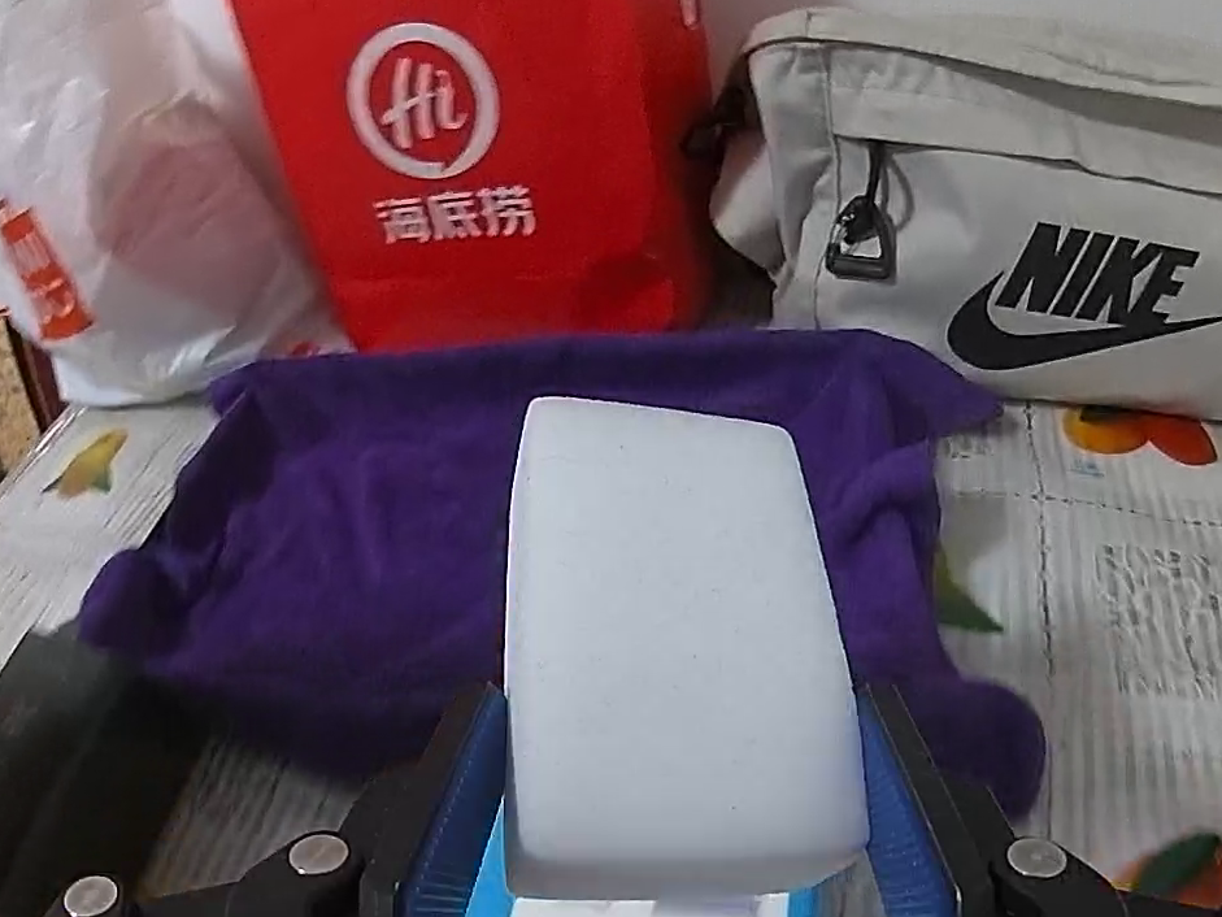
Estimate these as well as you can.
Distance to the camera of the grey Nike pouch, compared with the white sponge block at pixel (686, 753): farther.
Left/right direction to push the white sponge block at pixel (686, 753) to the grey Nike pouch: right.
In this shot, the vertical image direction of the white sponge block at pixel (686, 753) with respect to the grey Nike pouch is down.
